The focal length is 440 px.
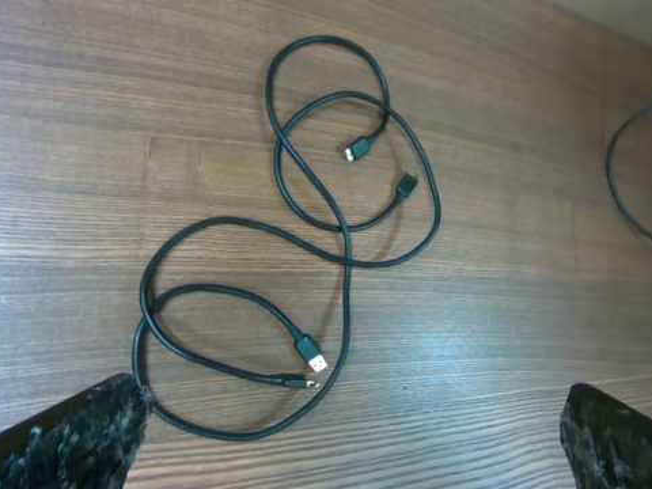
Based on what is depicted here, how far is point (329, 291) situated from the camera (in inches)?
14.88

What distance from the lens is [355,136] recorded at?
0.419 metres

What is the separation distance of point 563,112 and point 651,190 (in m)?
0.196

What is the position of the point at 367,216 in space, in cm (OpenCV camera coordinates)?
(3.9, -2.6, 40.7)

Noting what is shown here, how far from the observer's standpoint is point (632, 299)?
0.541 metres

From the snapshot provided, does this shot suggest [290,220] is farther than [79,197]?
Yes

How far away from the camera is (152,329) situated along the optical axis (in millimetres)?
312

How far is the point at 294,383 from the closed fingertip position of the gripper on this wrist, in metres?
0.258

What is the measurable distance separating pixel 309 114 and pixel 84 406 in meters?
0.357

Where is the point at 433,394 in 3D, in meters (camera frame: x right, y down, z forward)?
(0.100, 0.139, 0.399)

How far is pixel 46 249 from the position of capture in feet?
1.000

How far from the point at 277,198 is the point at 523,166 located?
308mm

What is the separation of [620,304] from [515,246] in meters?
0.186

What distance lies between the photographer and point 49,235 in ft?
1.006

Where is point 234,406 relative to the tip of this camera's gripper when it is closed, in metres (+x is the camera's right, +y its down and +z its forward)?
(-0.073, 0.086, 0.236)

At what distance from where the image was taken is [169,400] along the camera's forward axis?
0.316m

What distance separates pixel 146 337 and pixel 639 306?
583mm

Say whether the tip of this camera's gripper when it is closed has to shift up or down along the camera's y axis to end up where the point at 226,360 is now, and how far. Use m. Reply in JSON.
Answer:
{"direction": "down", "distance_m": 0.053}

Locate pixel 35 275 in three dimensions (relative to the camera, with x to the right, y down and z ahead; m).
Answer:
(-0.189, 0.020, 0.299)

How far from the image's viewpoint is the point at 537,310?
471mm

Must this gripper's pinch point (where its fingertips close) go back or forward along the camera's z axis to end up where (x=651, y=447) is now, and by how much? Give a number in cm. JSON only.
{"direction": "back", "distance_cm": 3.0}

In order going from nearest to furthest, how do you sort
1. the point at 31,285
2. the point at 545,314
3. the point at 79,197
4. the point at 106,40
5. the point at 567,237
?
1. the point at 31,285
2. the point at 79,197
3. the point at 106,40
4. the point at 545,314
5. the point at 567,237

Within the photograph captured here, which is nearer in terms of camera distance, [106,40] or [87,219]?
[87,219]

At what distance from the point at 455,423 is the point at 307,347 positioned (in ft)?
0.552

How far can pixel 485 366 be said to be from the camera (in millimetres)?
429

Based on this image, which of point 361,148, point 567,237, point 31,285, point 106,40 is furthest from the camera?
point 567,237

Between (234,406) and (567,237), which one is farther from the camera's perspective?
(567,237)
